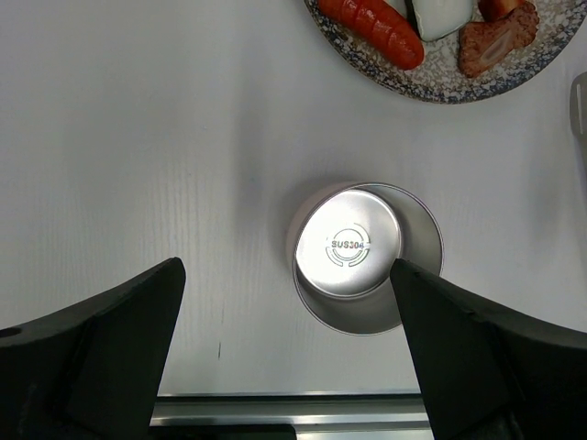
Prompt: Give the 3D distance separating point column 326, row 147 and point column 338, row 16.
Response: About 99 mm.

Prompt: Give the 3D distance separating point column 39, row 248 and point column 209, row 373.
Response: About 177 mm.

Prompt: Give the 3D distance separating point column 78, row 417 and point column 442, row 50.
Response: About 338 mm.

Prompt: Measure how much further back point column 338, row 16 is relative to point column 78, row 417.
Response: About 191 mm.

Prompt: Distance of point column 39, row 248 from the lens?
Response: About 288 mm.

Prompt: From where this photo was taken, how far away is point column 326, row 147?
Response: About 306 mm.

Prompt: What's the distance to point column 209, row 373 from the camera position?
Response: About 322 mm.

